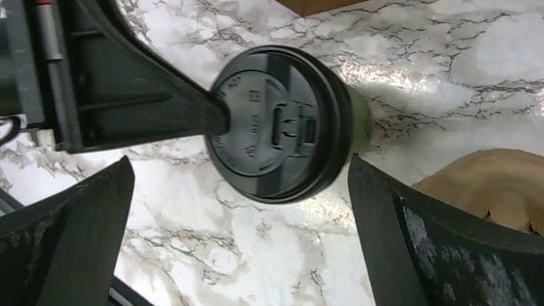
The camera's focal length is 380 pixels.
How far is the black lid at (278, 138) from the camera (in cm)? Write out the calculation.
True size ≈ 8.3 cm
Edges: (271, 203), (290, 49)
Size in the image = sqrt((290 - 271)^2 + (203 - 49)^2) = 155 px
Depth = focal length * true size / size in the image = 380 * 8.3 / 155 = 20.3 cm
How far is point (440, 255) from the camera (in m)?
0.08
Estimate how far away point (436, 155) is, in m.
0.27
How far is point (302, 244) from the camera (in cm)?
32.6
